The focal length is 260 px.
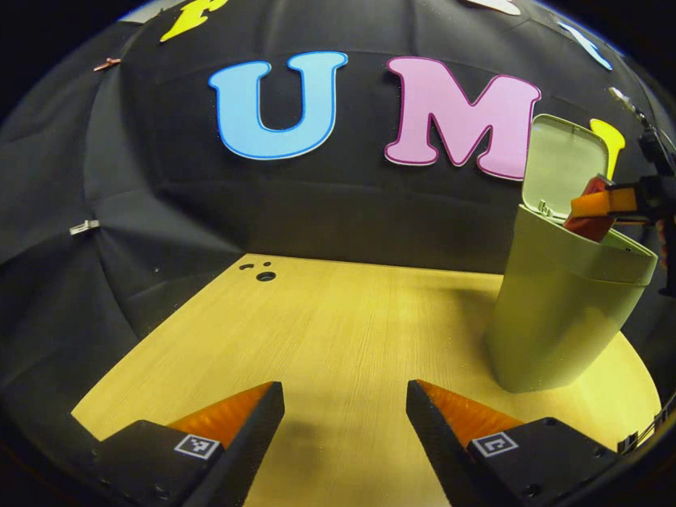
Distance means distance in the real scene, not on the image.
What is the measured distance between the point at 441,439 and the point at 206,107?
30.38 inches

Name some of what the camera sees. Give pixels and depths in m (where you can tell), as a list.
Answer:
- can (588, 221)
- bin (562, 313)
- table (338, 338): 0.453 m

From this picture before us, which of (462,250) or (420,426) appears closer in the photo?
(420,426)

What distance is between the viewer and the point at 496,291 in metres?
0.594

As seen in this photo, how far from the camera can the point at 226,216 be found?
2.226 feet

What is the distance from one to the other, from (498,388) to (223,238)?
80.3cm

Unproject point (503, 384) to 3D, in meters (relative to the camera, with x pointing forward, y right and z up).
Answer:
(0.307, 0.274, -0.238)

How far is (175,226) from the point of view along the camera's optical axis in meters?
0.687

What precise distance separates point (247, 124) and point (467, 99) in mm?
506

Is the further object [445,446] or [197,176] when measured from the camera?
[197,176]

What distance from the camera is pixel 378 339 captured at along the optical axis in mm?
447

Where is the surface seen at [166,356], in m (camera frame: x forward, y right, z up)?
(0.365, -0.322, -0.211)

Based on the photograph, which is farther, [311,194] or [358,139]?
[311,194]

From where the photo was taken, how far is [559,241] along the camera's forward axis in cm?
21.0

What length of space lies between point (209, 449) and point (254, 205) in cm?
65.6

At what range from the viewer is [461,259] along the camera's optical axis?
0.639m

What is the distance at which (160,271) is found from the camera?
2.252ft

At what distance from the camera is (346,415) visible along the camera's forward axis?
292 millimetres
